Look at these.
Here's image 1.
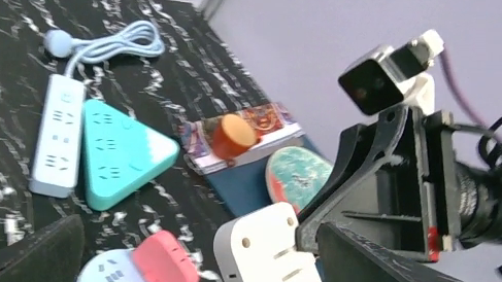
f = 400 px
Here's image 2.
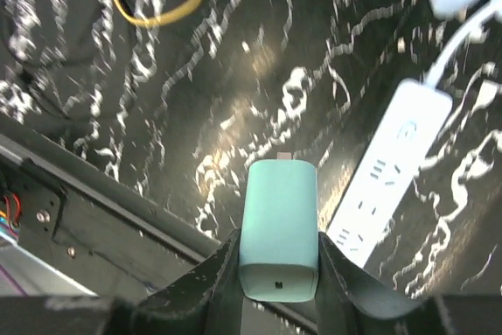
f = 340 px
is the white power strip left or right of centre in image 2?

right

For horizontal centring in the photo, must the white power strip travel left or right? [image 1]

right

